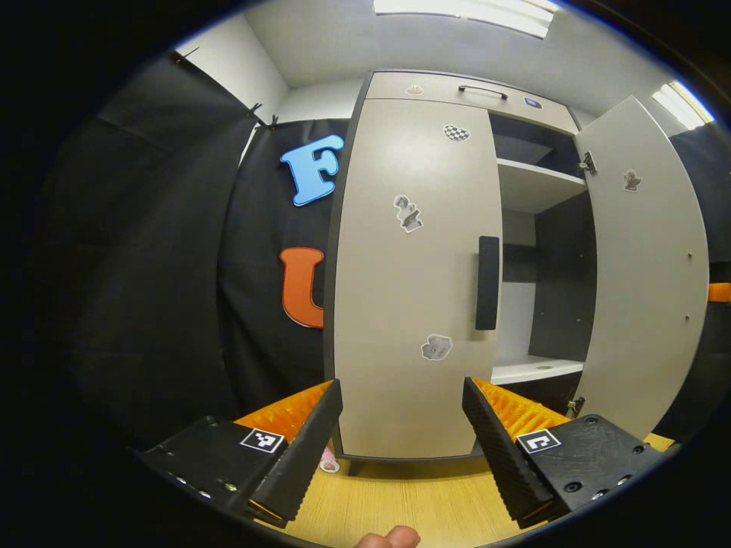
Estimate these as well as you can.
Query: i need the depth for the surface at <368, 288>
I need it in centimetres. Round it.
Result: Approximately 35cm
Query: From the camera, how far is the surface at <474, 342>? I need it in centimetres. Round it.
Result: Approximately 32cm
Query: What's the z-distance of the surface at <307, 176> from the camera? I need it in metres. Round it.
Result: Approximately 0.85m
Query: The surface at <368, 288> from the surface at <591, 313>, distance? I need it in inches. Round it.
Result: Approximately 17in
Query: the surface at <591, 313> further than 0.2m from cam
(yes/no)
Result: Yes
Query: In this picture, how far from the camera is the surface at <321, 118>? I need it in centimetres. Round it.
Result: Approximately 90cm
